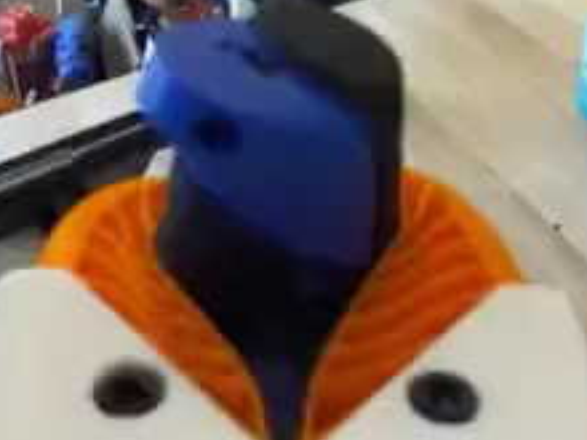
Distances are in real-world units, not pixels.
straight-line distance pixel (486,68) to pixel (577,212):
206 mm.
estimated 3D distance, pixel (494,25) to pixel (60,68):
492 mm.
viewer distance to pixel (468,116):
816 mm.
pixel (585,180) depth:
733 mm.
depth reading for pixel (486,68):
866 mm.
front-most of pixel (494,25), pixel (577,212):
Pixel (577,212).
